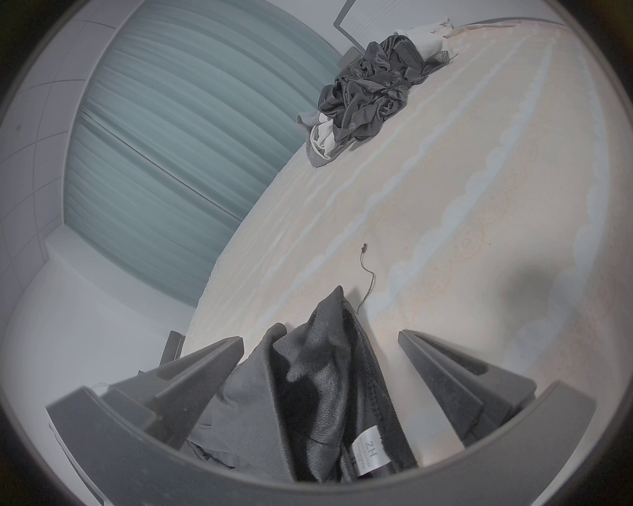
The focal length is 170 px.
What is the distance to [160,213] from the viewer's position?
1329mm

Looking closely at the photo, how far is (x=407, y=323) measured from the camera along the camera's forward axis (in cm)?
8.3

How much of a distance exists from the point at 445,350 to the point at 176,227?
2.076 meters

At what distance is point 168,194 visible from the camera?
49.57 inches

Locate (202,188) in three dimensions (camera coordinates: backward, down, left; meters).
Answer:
(-1.318, -0.593, 1.028)

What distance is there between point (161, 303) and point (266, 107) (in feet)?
8.555

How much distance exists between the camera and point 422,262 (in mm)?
94

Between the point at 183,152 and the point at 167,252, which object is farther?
the point at 167,252

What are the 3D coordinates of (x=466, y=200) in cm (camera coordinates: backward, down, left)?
(-8.6, -3.5, -9.7)

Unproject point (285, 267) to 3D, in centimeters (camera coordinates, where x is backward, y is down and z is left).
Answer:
(-23.5, 1.9, 4.3)

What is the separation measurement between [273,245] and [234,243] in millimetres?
714

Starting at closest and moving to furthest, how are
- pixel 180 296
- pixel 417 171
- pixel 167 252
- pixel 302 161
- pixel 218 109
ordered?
pixel 417 171 < pixel 302 161 < pixel 218 109 < pixel 167 252 < pixel 180 296

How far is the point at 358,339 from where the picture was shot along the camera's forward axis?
0.093 meters

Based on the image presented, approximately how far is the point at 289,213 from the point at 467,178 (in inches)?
12.36

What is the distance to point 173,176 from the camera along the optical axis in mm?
1180

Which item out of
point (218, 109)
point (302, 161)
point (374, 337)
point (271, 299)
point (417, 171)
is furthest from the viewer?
point (218, 109)

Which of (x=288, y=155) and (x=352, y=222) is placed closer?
(x=352, y=222)

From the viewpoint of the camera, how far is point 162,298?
183.0cm

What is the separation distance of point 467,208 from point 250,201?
1.632 meters

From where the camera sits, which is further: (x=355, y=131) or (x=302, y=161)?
(x=302, y=161)

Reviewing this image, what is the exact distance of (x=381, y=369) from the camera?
8.0 centimetres

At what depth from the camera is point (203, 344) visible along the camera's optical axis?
0.414 metres

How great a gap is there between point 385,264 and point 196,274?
2.297m
